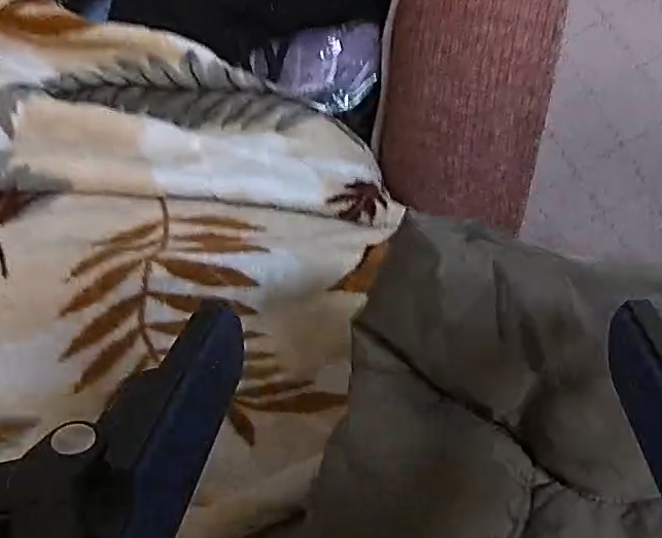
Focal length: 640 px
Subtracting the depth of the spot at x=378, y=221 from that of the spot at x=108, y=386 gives -8 cm.
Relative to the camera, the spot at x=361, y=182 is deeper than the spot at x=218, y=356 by 29 cm.
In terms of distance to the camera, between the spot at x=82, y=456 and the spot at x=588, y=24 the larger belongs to the spot at x=588, y=24.
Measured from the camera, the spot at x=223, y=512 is 27 cm away.
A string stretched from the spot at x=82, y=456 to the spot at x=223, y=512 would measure 21 cm.
